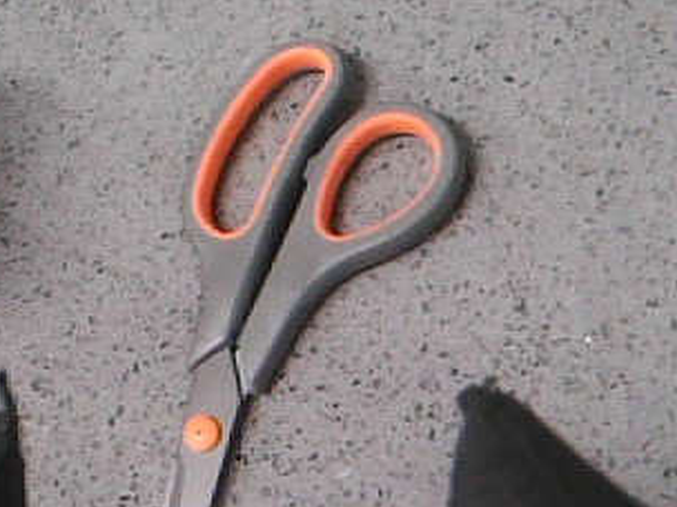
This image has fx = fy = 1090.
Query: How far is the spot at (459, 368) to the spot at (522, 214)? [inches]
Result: Around 1.8 inches, point to point.
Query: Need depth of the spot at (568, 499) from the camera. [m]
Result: The camera is 0.092 meters from the spot at (568, 499).
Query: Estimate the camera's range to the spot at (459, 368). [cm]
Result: The depth is 28.9 centimeters.
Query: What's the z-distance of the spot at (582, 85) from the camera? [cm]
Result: It's 31.0 centimeters away.
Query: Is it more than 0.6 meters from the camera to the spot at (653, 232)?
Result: no
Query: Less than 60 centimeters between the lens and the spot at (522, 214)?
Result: yes
